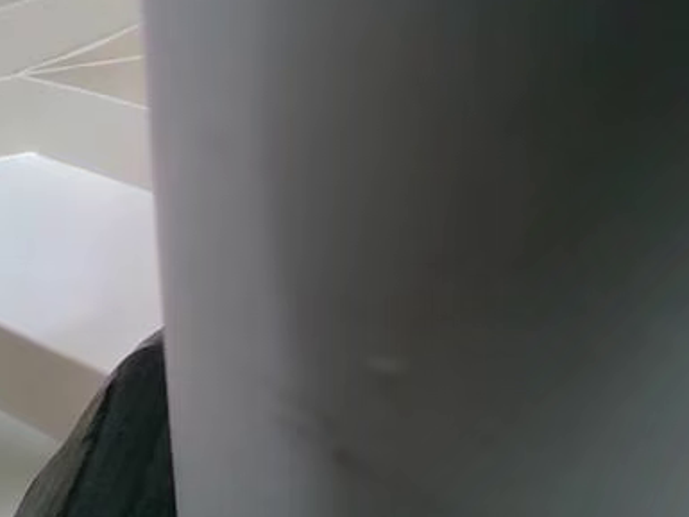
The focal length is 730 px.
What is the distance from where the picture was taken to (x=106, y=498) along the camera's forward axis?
60 mm

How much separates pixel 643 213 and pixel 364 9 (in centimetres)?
2.2

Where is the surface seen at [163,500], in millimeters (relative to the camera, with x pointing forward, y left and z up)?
(60, 15, -20)

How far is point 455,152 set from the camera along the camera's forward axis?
0.149 feet

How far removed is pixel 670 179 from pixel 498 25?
1.5 centimetres

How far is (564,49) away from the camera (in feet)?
0.14

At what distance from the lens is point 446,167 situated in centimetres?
4.6

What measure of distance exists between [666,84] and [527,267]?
1.4 centimetres

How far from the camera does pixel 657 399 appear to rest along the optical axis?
5.5 cm

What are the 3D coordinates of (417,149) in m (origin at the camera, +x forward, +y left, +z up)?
(0.046, -0.005, 0.007)

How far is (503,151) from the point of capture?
45 mm

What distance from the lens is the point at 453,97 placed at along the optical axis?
44 mm

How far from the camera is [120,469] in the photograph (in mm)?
62

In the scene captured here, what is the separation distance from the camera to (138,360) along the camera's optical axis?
0.239 feet

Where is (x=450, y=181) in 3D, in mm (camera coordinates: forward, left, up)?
(46, -7, 5)
